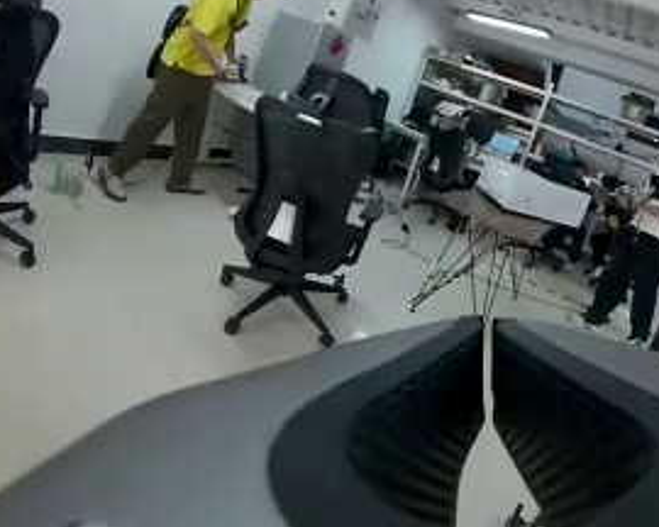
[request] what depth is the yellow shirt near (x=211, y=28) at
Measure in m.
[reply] 1.95 meters
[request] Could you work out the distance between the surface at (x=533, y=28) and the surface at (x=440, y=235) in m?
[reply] 2.64 meters
